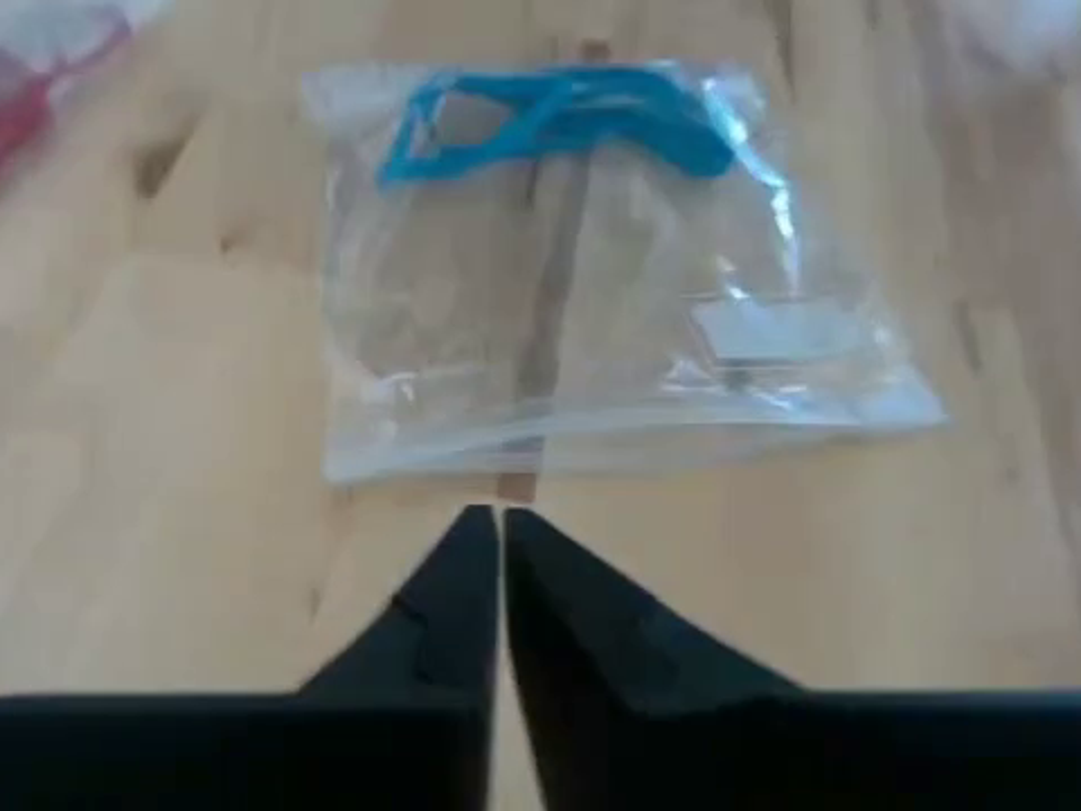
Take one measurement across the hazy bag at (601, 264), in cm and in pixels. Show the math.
True size ≈ 16.4 cm
Opposite edges: (322, 275), (842, 255)
Size in the image = √((842 − 322)² + (275 − 255)²) = 520 px
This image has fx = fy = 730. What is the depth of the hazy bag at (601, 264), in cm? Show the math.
Distance = focal length × true size ÷ size in the image = 730 × 16.4 ÷ 520 = 23.0 cm
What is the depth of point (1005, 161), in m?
0.26
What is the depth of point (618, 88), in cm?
24.1
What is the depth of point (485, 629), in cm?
6.7
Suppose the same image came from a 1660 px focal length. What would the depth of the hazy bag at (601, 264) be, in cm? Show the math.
Distance = focal length × true size ÷ size in the image = 1660 × 16.4 ÷ 520 = 52.4 cm
